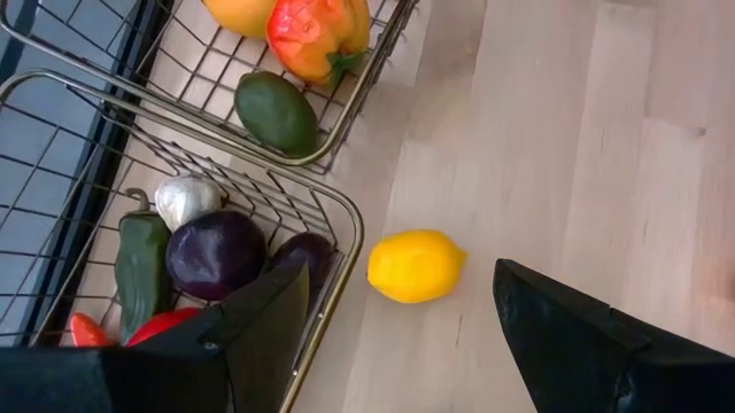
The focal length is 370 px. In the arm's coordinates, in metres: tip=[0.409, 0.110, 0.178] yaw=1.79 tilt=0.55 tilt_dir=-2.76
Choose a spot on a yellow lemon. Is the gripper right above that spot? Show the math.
Yellow lemon: at (416, 264)
Going straight down, the gripper lands at: (408, 280)
Gap right in the picture ~ 0.005 m
Gap up in the picture ~ 0.010 m
Picture right, in the arm's axes = (cos(yaw), sin(yaw)) = (cos(1.79), sin(1.79)) = (-0.217, 0.976)
Picture up, in the arm's axes = (-sin(yaw), cos(yaw)) = (-0.976, -0.217)
Move = gap right * picture right + gap up * picture up = 0.005 * (-0.217, 0.976) + 0.010 * (-0.976, -0.217) = (-0.011, 0.003) m
Goal = tip + move = (0.409, 0.110) + (-0.011, 0.003) = (0.398, 0.113) m
Distance to move = sqrt((-0.011)**2 + 0.003**2) = 0.011 m
Lined up (within 0.02 m)? 0.011 < 0.02, so yes
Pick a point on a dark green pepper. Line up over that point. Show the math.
Dark green pepper: at (141, 264)
Going straight down, the gripper lands at: (408, 280)
Gap right in the picture ~ -0.196 m
Gap up in the picture ~ 0.013 m
Picture right, in the arm's axes = (cos(yaw), sin(yaw)) = (cos(1.79), sin(1.79)) = (-0.217, 0.976)
Picture up, in the arm's axes = (-sin(yaw), cos(yaw)) = (-0.976, -0.217)
Move = gap right * picture right + gap up * picture up = -0.196 * (-0.217, 0.976) + 0.013 * (-0.976, -0.217) = (0.030, -0.194) m
Goal = tip + move = (0.409, 0.110) + (0.030, -0.194) = (0.439, -0.084) m
Distance to move = sqrt(0.030**2 + (-0.194)**2) = 0.196 m
Lined up before the move (within 0.02 m)? 0.196 >= 0.02, so no
